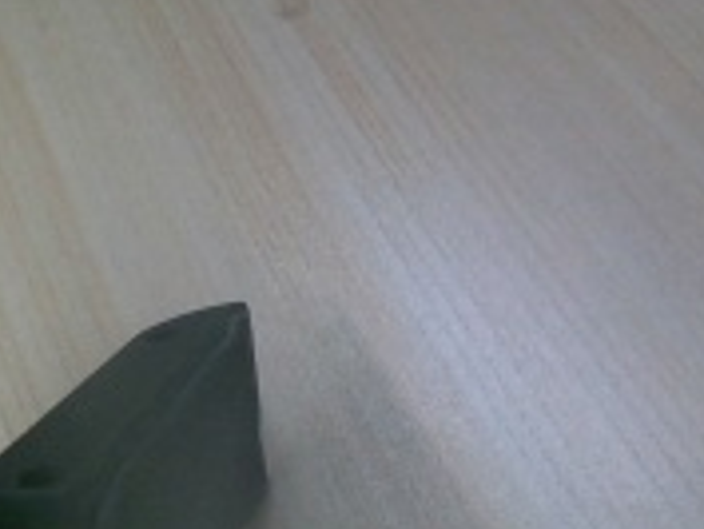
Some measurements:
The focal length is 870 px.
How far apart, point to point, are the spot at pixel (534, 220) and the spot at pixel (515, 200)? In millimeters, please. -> 4 millimeters
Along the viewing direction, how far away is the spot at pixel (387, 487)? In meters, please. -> 0.102 meters
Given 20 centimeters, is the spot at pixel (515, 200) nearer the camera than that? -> yes
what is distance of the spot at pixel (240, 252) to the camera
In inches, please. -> 4.8 inches
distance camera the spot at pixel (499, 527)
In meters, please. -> 0.097 meters
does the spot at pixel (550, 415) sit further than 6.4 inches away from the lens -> no
